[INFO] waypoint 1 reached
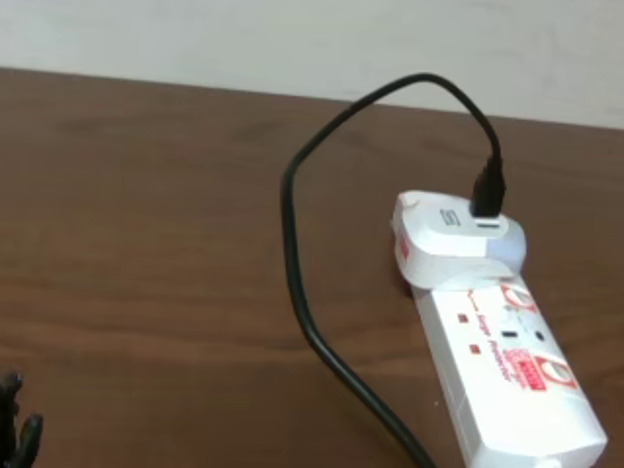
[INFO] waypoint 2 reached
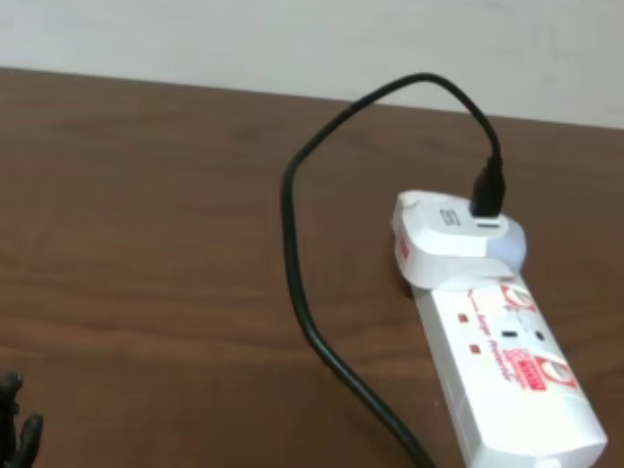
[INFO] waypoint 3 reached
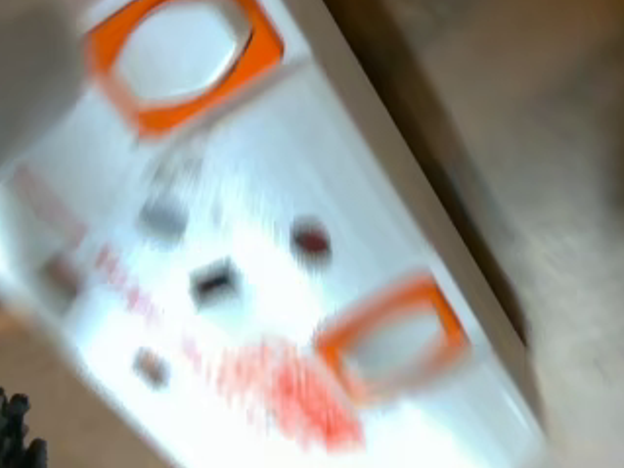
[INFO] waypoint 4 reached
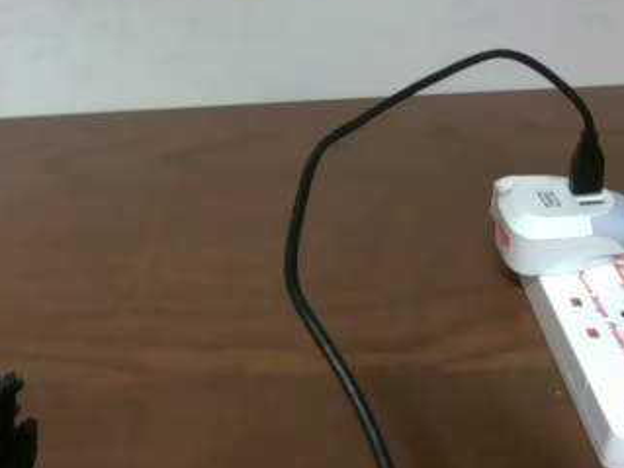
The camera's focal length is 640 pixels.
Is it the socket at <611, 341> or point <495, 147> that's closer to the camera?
The socket at <611, 341>.

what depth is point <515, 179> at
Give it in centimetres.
35.1 centimeters.

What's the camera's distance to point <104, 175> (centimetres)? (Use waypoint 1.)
44.5 centimeters.

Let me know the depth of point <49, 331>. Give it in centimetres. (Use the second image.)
32.0 centimeters.

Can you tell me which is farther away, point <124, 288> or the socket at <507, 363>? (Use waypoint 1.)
Point <124, 288>.

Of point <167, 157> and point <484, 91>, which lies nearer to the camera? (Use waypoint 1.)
Point <167, 157>.

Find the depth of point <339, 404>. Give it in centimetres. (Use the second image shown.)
30.3 centimeters.

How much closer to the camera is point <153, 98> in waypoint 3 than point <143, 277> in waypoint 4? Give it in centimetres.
32.2 centimeters.

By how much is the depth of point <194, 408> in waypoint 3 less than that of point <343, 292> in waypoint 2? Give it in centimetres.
25.9 centimeters.

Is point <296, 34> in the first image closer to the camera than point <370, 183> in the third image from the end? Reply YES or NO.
NO.

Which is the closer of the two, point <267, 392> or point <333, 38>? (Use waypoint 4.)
Point <267, 392>.

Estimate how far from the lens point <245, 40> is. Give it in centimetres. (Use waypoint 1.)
57.8 centimeters.

